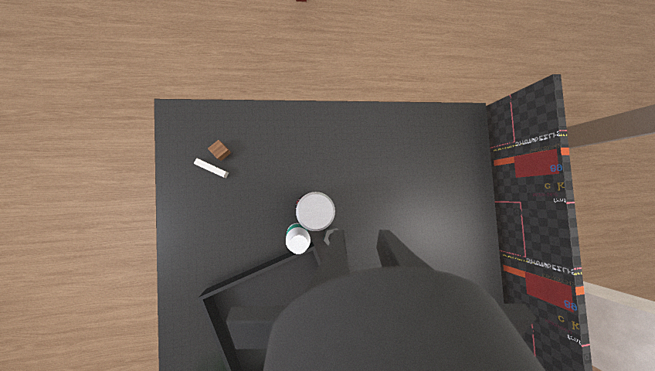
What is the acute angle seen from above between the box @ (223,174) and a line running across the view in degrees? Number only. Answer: 25
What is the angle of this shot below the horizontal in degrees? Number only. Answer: 81
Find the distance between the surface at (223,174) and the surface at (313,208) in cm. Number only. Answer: 21
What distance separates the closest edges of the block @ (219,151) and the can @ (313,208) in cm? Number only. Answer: 17
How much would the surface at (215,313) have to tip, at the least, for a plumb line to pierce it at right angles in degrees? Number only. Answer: 89
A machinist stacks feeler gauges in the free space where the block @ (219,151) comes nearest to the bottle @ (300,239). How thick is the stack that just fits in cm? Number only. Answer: 20
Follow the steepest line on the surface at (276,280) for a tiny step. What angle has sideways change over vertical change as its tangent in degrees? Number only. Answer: 90
